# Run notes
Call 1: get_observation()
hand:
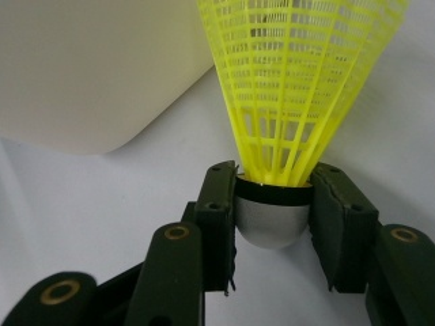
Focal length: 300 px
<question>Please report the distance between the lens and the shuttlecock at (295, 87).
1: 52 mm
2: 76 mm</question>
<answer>2</answer>
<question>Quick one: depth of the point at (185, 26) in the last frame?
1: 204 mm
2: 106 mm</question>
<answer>2</answer>
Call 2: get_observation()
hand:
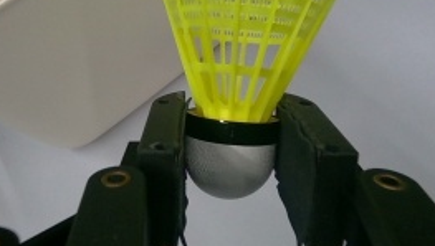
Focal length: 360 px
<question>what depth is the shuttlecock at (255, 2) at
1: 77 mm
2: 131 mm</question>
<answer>1</answer>
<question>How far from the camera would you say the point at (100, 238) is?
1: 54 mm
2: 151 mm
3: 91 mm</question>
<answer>1</answer>
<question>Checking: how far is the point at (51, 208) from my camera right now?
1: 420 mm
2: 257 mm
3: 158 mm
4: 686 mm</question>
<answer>2</answer>
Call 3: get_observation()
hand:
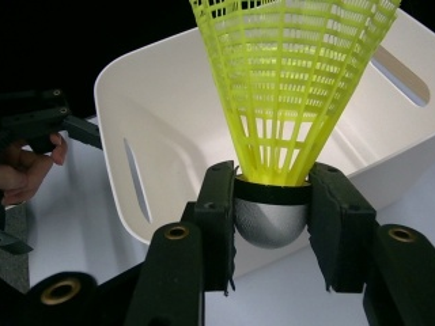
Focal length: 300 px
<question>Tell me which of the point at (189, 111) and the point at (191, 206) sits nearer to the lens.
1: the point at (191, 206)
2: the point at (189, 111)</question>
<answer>1</answer>
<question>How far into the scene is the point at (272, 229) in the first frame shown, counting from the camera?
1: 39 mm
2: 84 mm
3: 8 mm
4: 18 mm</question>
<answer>2</answer>
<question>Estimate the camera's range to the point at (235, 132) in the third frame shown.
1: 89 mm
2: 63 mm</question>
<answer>1</answer>
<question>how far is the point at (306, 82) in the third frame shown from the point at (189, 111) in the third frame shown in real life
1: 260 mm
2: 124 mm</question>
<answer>1</answer>
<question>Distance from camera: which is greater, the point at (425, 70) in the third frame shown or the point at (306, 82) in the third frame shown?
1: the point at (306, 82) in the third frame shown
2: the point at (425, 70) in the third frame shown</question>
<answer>2</answer>
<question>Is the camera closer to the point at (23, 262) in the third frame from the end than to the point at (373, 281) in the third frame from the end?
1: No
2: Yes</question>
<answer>1</answer>
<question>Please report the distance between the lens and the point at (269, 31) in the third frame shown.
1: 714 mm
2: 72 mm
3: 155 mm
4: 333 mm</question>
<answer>2</answer>
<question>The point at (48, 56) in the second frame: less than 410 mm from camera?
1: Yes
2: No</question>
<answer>1</answer>
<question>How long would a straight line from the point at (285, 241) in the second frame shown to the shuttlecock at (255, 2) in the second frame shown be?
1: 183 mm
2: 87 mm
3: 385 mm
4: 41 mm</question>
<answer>1</answer>
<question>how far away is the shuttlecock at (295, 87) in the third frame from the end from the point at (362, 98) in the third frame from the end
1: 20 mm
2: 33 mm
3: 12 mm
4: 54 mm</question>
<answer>4</answer>
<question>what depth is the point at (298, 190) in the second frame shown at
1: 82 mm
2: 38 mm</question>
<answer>1</answer>
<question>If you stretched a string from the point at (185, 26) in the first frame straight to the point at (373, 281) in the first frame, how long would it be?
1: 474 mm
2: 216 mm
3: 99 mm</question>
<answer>3</answer>
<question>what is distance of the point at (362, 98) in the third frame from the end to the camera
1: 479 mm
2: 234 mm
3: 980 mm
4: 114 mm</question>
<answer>4</answer>
